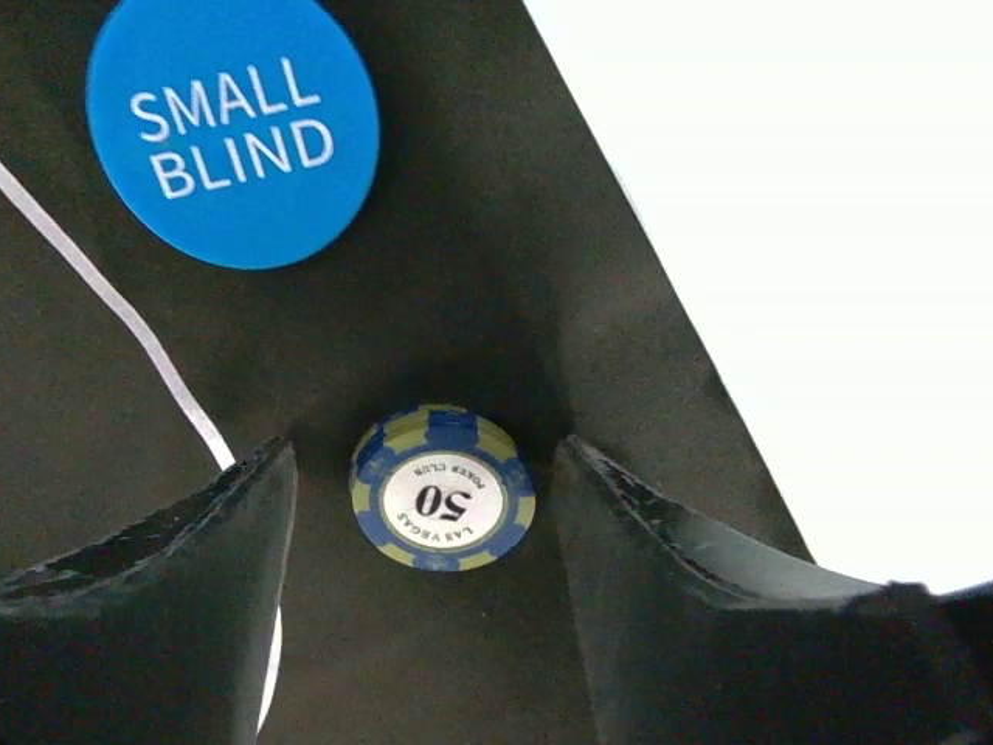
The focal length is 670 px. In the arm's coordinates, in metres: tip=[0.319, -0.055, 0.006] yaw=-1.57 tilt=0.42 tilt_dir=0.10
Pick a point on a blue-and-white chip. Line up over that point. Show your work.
Blue-and-white chip: pixel (441, 477)
Going straight down, the gripper lands at: (422, 453)
Gap right in the picture ≈ 0.004 m
Gap up in the picture ≈ -0.002 m
Picture right, in the arm's axes = (cos(yaw), sin(yaw)) = (cos(-1.57), sin(-1.57)) = (0.001, -1.000)
Picture up, in the arm's axes = (-sin(yaw), cos(yaw)) = (1.000, 0.001)
Move = gap right * picture right + gap up * picture up = 0.004 * (0.001, -1.000) + (-0.002) * (1.000, 0.001) = (-0.002, -0.004) m
Goal = tip + move = (0.319, -0.055) + (-0.002, -0.004) = (0.317, -0.059) m
Length of the move = sqrt((-0.002)^2 + (-0.004)^2) = 0.004 m
Lined up already (within 0.02 m)? 0.004 < 0.02, so yes
